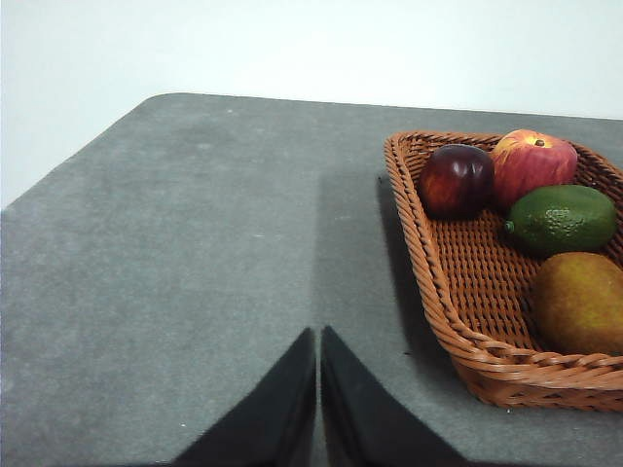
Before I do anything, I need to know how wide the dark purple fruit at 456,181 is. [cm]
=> ~6 cm
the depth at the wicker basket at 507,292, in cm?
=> ~31 cm
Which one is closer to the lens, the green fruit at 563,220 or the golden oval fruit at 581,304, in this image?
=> The golden oval fruit
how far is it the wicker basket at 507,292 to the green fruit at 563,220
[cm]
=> ~7 cm
